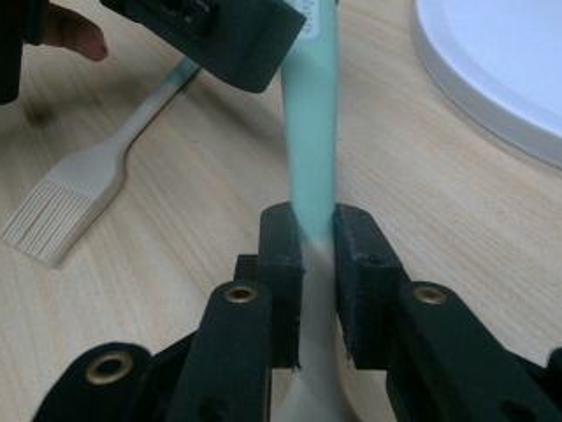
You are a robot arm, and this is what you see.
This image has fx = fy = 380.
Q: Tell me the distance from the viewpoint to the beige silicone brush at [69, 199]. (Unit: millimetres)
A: 151 mm from the camera.
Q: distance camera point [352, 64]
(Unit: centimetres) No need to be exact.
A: 18 cm, roughly.
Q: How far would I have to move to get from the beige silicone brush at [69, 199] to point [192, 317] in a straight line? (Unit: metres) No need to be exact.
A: Somewhere around 0.07 m.
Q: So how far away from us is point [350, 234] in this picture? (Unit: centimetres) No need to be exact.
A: Point [350, 234] sits about 8 cm away.
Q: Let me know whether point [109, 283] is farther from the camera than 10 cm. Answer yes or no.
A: yes
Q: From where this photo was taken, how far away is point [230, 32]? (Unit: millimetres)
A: About 76 mm.
